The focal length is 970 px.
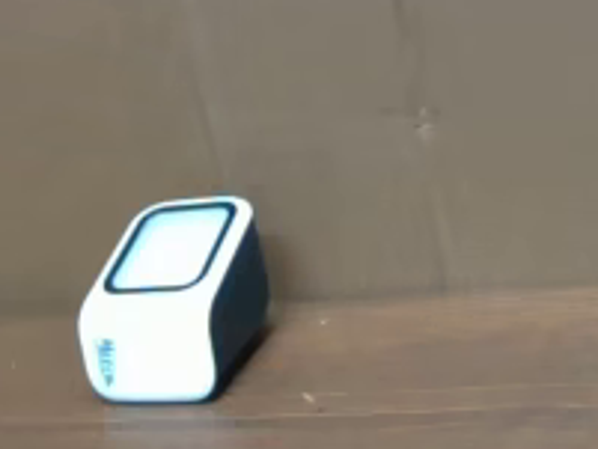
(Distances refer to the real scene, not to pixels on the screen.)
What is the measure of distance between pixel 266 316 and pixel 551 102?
0.798 feet

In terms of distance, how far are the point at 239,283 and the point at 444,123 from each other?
0.166 metres

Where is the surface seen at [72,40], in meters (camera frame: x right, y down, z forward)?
(-0.155, -0.126, 0.701)

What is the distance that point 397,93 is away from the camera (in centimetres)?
62.7

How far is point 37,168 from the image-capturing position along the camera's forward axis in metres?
0.753

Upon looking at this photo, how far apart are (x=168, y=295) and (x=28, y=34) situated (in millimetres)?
248

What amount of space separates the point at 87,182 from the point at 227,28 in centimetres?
17.0

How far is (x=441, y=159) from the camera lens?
2.073ft

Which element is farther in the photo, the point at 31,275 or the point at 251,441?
the point at 31,275

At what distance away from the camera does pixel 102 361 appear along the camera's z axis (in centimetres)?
58.9

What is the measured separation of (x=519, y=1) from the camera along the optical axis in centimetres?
58.0

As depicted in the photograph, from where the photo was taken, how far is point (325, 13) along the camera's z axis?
62.5 cm

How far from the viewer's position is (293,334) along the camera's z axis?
645 millimetres

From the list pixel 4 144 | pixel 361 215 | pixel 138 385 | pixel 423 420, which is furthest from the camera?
pixel 4 144

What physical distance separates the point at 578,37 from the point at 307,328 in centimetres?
25.1

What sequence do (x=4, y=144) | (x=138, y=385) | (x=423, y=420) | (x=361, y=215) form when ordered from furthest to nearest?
1. (x=4, y=144)
2. (x=361, y=215)
3. (x=138, y=385)
4. (x=423, y=420)

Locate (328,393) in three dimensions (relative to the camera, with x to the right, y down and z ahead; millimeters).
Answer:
(18, 99, 553)

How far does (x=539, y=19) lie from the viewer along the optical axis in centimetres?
57.9

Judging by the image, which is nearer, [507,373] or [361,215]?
[507,373]

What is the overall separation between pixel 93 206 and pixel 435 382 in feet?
1.071

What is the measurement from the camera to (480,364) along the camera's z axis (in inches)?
21.48

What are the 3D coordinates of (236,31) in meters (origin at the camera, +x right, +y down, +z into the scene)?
(-0.039, -0.124, 0.652)

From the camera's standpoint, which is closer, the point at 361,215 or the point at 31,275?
the point at 361,215
